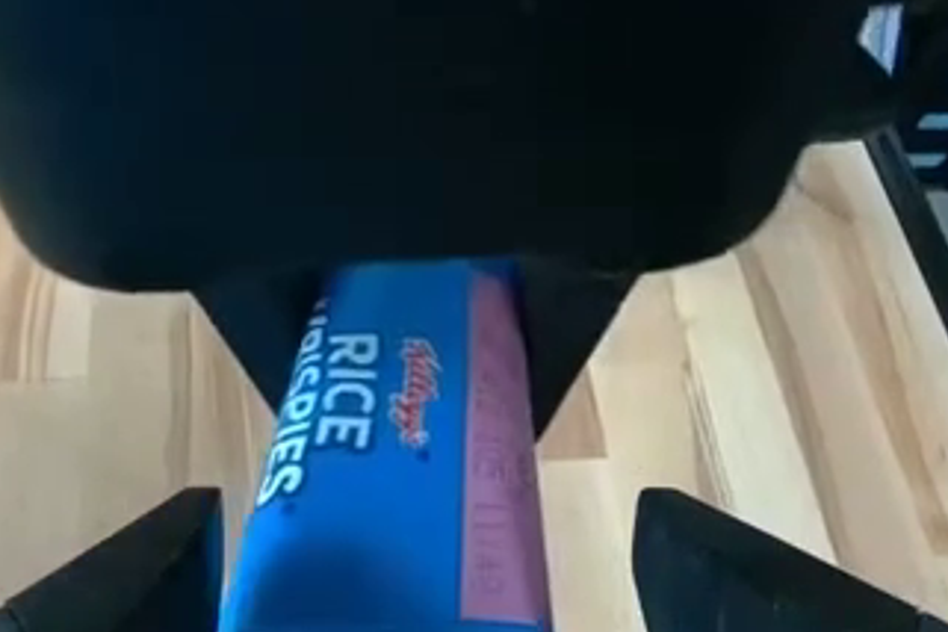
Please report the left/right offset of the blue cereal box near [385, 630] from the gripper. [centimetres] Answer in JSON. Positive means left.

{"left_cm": 0.7}

